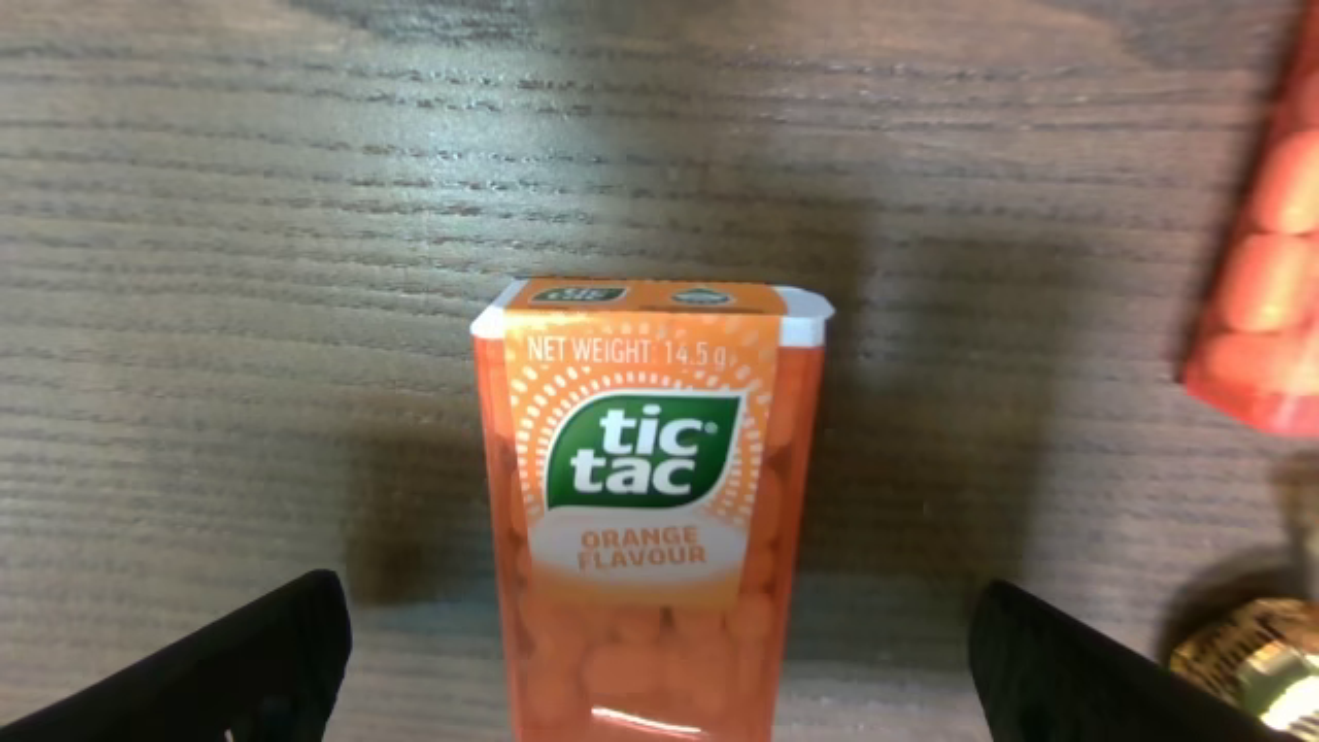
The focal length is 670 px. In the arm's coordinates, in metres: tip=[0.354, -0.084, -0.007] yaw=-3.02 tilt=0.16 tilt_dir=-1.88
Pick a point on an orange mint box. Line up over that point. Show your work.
Orange mint box: at (656, 506)
Spot straight below the gripper: (646, 620)
Offset right in the picture ≈ 0.001 m
Offset up in the picture ≈ 0.026 m
Picture right, in the arm's axes = (cos(yaw), sin(yaw)) = (cos(-3.02), sin(-3.02)) = (-0.993, -0.121)
Picture up, in the arm's axes = (-sin(yaw), cos(yaw)) = (0.121, -0.993)
Move = offset right * picture right + offset up * picture up = 0.001 * (-0.993, -0.121) + 0.026 * (0.121, -0.993) = (0.002, -0.026) m
Target = tip + move = (0.354, -0.084) + (0.002, -0.026) = (0.356, -0.110) m
Distance to move = sqrt(0.002^2 + (-0.026)^2) = 0.026 m
Lined up to begin with (within 0.02 m)? 0.026 >= 0.02, so no
